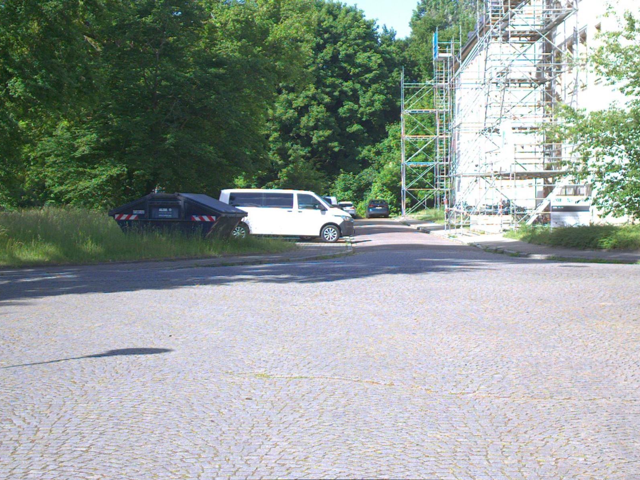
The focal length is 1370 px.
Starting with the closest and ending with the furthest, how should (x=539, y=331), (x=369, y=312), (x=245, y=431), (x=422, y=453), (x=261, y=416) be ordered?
(x=422, y=453)
(x=245, y=431)
(x=261, y=416)
(x=539, y=331)
(x=369, y=312)

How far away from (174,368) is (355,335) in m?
2.95

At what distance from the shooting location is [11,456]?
26.6 feet

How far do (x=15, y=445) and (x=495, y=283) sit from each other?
14.5 m

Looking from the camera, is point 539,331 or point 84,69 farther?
point 84,69

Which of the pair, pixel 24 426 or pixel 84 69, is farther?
pixel 84 69

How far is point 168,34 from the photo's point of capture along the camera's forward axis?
68.3 metres

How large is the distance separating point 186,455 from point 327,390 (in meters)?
2.47

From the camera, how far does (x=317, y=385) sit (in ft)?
35.0

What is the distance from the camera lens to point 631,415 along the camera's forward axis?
946 centimetres

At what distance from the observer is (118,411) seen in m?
9.55

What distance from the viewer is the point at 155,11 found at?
66286mm

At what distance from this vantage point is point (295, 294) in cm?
2054

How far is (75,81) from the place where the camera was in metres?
52.3

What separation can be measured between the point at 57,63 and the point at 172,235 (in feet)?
57.2

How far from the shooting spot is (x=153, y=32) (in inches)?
2706

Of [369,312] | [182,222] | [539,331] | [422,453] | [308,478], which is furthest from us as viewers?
[182,222]

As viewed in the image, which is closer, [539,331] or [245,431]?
[245,431]

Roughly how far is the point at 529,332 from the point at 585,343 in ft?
3.40

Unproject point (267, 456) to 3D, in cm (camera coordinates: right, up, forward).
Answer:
(-31, -125, 800)

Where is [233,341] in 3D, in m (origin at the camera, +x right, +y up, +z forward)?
(-0.89, -1.03, 14.00)

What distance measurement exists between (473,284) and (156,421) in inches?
524

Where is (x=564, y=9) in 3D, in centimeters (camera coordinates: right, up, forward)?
(1019, 955, 5702)
